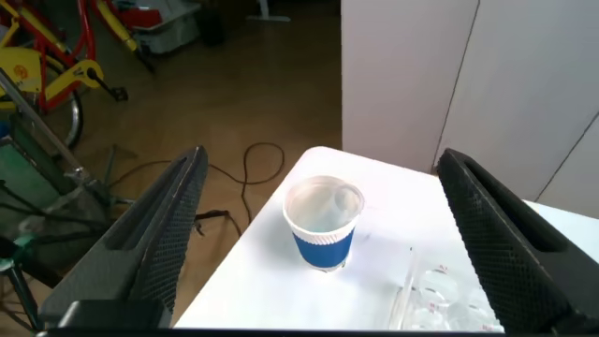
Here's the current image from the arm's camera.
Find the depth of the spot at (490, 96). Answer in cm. 100.2 cm.
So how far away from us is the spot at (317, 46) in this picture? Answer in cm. 253.8 cm.
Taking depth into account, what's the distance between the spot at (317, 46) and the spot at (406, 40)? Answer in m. 1.737 m.
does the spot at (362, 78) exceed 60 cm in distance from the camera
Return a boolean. True
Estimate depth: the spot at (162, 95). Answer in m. 2.303 m.
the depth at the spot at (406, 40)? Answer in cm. 92.6 cm.
